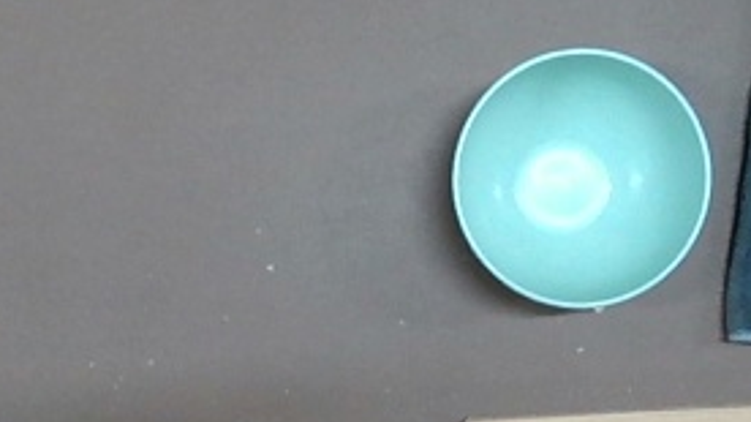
Is the green bowl at <583, 178> thinner than 0.25 m in width?
(a) No
(b) Yes
b
Horizontally speaking, does the green bowl at <583, 178> need to move left or right to be in the middle of the image?
(a) left
(b) right
a
